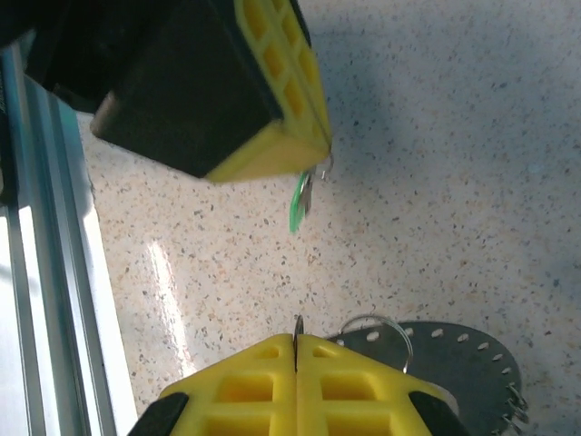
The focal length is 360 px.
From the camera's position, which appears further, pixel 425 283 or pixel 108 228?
pixel 108 228

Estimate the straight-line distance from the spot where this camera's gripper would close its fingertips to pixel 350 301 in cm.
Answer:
12.4

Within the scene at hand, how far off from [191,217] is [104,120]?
14.4 centimetres

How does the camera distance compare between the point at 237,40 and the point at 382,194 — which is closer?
the point at 237,40

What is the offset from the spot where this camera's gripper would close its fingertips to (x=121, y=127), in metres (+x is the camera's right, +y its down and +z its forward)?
(-0.048, -0.060, 0.004)

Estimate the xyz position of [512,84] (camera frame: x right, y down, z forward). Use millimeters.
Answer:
(153, -95, 244)

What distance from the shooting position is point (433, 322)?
204 mm

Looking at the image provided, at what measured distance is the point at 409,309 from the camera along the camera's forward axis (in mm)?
207

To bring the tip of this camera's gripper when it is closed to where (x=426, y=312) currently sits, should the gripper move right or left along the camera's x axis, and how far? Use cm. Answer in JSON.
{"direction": "right", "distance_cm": 7.7}

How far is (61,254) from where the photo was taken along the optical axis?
245 mm

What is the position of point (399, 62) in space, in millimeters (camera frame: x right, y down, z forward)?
(79, -116, 258)

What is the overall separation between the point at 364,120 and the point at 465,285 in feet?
0.41

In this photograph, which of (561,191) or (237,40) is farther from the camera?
(561,191)

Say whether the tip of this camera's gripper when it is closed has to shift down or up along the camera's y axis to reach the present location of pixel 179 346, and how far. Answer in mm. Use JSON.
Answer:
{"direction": "down", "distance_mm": 41}

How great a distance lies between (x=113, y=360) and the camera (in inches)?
8.58

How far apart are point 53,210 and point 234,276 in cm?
14.9

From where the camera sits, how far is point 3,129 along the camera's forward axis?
0.27 metres

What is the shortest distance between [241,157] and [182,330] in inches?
6.07

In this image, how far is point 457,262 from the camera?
212 millimetres

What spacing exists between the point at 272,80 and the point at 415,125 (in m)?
0.18

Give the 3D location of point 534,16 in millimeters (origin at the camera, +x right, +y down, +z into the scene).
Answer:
(178, -150, 258)

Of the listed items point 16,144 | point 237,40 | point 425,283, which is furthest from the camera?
point 16,144

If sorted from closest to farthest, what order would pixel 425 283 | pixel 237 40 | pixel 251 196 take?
pixel 237 40 → pixel 425 283 → pixel 251 196

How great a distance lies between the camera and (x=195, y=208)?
9.41 inches

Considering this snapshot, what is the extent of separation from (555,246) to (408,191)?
0.299ft

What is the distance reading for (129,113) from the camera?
0.09m

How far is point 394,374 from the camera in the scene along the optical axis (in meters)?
0.07
